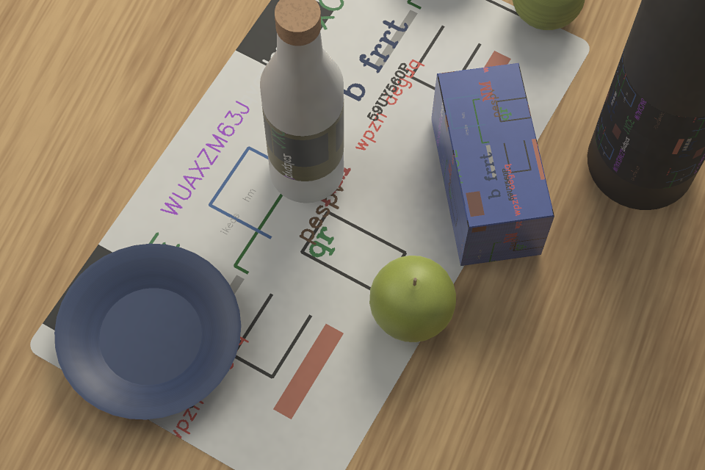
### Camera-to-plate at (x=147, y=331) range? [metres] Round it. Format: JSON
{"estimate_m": 1.03}

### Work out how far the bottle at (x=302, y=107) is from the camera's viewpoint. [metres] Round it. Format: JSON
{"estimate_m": 0.94}

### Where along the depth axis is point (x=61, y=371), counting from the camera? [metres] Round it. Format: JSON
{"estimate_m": 1.02}

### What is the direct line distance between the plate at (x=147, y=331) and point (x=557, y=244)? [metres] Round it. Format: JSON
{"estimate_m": 0.33}

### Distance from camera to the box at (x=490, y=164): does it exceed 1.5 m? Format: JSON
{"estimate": false}

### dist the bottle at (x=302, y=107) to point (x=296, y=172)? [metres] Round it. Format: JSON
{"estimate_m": 0.10}

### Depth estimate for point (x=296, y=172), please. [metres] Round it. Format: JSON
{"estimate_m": 1.03}

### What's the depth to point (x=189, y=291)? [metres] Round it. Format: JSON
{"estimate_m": 1.04}

